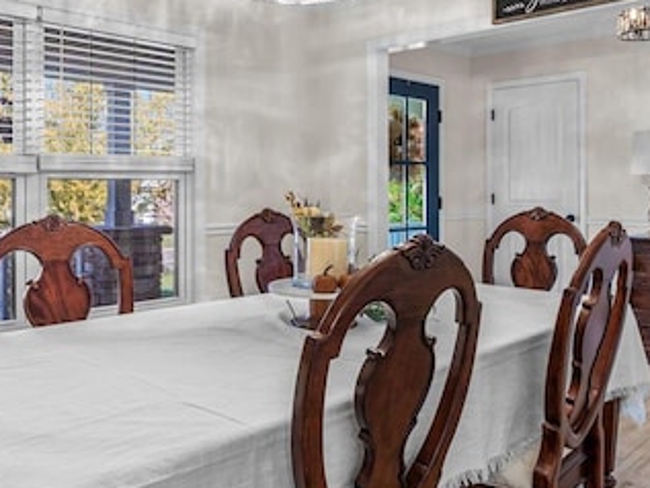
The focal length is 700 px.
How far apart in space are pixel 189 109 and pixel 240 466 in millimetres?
3035

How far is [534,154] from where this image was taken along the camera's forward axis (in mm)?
5698

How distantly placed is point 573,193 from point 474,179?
35.7 inches

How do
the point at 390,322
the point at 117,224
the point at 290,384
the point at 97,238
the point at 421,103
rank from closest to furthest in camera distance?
the point at 390,322 → the point at 290,384 → the point at 97,238 → the point at 117,224 → the point at 421,103

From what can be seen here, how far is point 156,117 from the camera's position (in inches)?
151

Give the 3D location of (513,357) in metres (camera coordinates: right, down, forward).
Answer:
(0.48, 0.29, 1.81)

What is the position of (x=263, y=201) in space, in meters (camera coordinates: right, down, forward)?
(-0.38, -0.26, 4.28)

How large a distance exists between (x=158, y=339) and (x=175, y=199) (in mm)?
2130

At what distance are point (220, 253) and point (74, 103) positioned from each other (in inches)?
45.7

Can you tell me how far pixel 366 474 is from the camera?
1267 mm

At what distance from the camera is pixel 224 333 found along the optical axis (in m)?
1.98

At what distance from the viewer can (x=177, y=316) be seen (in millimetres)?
2240

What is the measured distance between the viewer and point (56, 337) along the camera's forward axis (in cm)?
195

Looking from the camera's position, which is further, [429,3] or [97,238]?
[429,3]

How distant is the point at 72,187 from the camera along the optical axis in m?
3.54

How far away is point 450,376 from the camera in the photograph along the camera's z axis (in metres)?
1.35

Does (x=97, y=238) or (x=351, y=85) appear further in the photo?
(x=351, y=85)

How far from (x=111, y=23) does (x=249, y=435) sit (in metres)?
2.92

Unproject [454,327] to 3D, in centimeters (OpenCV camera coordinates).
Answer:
(37, 23, 199)

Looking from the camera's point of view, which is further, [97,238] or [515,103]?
[515,103]

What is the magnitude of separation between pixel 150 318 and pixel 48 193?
1559 mm

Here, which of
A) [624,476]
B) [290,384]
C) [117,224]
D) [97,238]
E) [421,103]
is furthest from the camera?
[421,103]

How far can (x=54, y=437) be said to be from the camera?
46.8 inches
